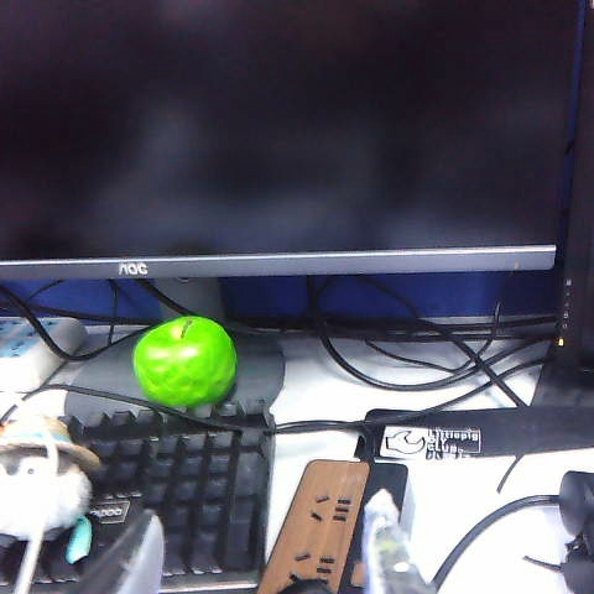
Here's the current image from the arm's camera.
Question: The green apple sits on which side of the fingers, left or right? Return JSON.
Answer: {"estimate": "left"}

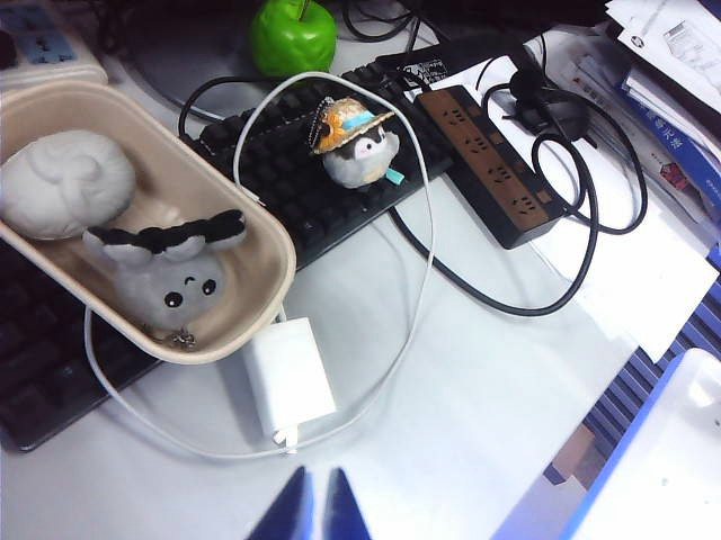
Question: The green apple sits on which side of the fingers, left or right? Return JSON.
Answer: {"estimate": "left"}

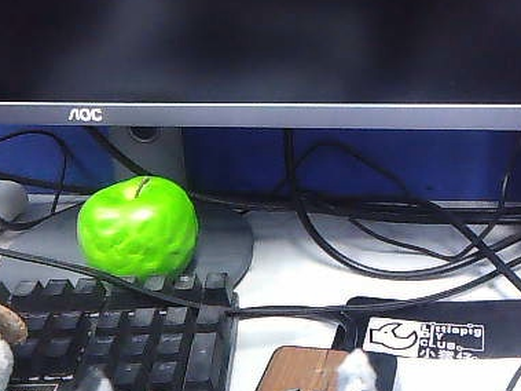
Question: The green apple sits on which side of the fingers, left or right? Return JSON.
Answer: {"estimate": "left"}

